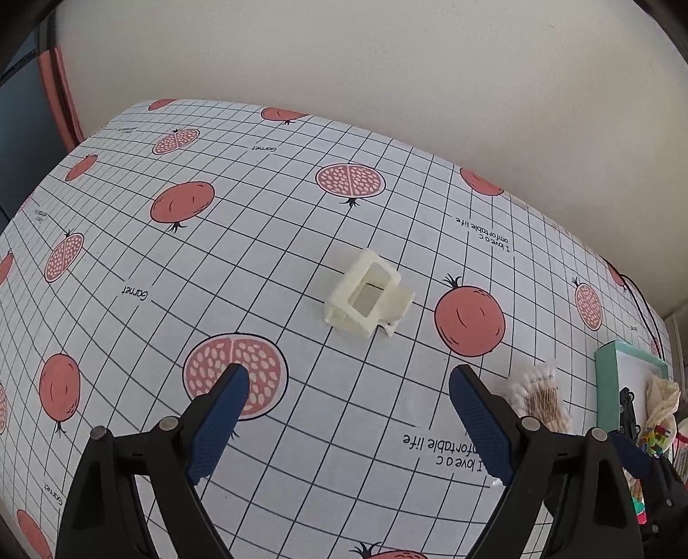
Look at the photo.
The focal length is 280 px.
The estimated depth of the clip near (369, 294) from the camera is 0.18 meters.
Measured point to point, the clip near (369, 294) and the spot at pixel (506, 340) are 0.13 meters apart.
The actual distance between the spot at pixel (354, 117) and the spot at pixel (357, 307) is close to 0.35 meters.
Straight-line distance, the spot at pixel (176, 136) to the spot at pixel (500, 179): 0.49 meters.
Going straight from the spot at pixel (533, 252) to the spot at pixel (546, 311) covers 0.08 meters.
